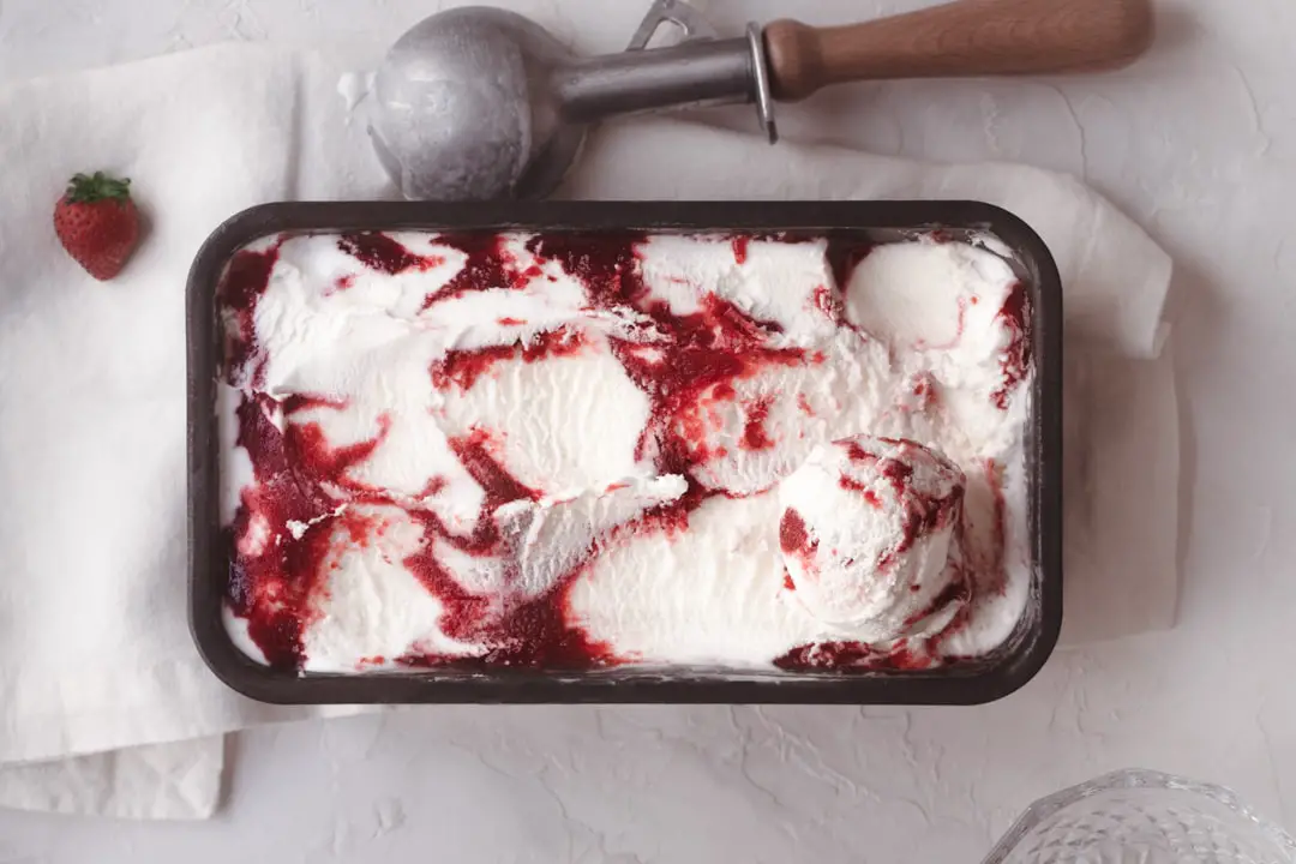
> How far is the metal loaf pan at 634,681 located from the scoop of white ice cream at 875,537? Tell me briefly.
Somewhere around 8.0 centimetres.
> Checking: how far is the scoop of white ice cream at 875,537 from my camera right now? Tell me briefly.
I'd say 42.1 centimetres.
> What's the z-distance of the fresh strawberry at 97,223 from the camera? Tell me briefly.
Its depth is about 49.6 centimetres.
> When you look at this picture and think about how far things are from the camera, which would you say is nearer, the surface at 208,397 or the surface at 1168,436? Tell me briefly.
The surface at 208,397 sits closer.
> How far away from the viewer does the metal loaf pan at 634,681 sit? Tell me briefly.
Around 44.9 centimetres.
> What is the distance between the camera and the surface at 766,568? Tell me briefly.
Its depth is about 44.6 centimetres.
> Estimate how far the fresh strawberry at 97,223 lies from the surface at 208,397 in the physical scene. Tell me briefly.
About 9.0 centimetres, straight-line.
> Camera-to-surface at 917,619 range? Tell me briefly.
I'd say 43.4 centimetres.
